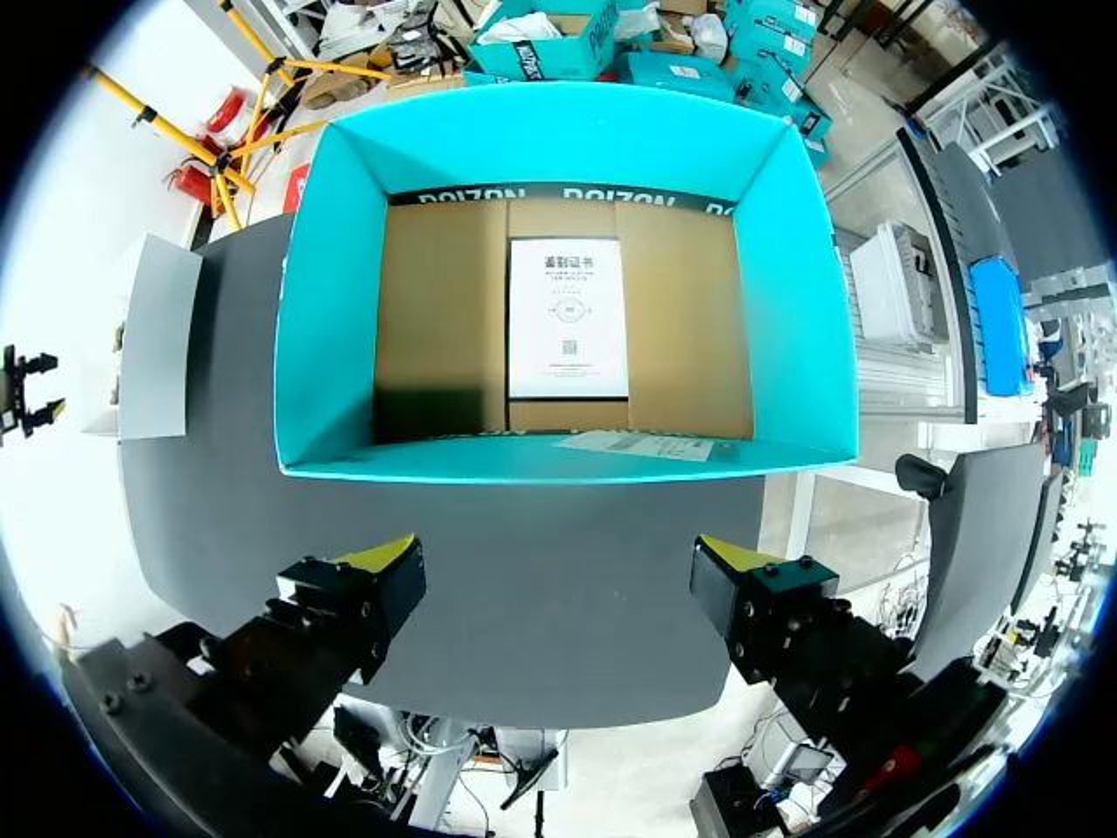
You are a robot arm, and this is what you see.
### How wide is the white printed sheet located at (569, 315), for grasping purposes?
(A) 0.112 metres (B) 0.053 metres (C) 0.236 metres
A

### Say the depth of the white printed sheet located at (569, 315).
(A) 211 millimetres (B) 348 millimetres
B

